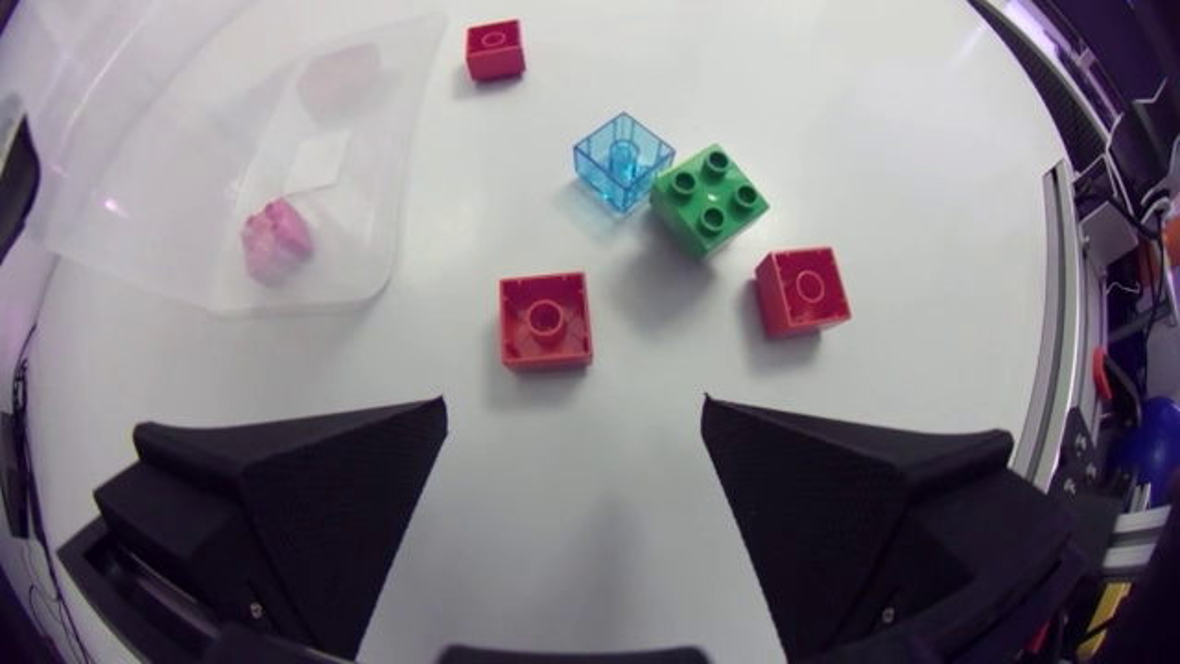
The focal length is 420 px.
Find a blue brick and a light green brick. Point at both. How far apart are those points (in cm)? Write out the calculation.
Blue brick: at (622, 155), depth ≈ 16.9 cm
Light green brick: at (714, 198), depth ≈ 13.8 cm
Gap across the image ≈ 3.8 cm
Depth gap = 16.9 − 13.8 = 3.1 cm
Total distance = √(gap across the image² + depth gap²) = √(3.8² + 3.1²) = 4.9 cm
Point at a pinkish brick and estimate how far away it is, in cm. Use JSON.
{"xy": [273, 242], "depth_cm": 17.2}
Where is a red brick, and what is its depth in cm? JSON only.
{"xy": [548, 320], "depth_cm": 15.6}
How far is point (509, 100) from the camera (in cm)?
20.9
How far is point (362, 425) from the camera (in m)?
0.072
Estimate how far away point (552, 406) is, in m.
0.159
